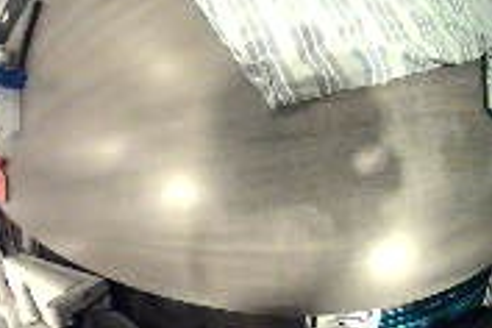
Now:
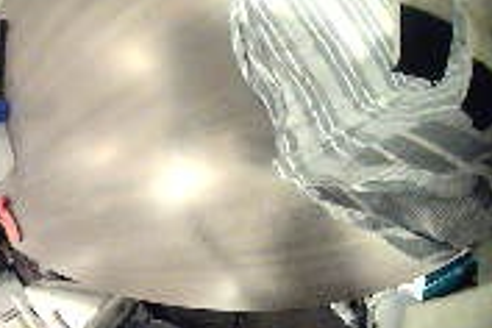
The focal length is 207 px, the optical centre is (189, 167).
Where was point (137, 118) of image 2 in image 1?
[123, 99]
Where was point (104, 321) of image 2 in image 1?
[67, 302]
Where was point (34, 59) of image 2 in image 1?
[59, 39]
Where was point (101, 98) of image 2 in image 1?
[101, 79]
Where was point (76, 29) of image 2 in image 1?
[97, 19]
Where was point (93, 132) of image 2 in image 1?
[88, 107]
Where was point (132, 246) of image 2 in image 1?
[95, 214]
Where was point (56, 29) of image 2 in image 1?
[82, 16]
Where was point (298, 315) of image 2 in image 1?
out of view
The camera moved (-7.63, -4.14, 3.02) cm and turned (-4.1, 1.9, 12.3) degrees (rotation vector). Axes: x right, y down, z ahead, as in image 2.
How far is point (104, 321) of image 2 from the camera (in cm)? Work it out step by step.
Match in image 1: (67, 302)
Lens distortion: too large to triangulate
Estimated depth ≈ 109.8 cm
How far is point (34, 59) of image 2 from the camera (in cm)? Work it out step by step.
Match in image 1: (59, 39)
Lens distortion: too large to triangulate
Estimated depth ≈ 42.5 cm
